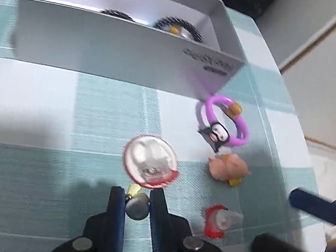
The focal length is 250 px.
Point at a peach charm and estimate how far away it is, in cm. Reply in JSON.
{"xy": [227, 167], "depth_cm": 19.0}
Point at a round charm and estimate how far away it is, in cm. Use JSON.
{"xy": [150, 161], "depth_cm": 18.3}
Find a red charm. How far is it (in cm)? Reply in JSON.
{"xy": [218, 221], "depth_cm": 16.9}
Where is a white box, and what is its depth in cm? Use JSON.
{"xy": [120, 38], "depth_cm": 16.6}
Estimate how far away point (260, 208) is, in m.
0.204
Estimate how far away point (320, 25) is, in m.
0.351
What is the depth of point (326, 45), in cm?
38.3
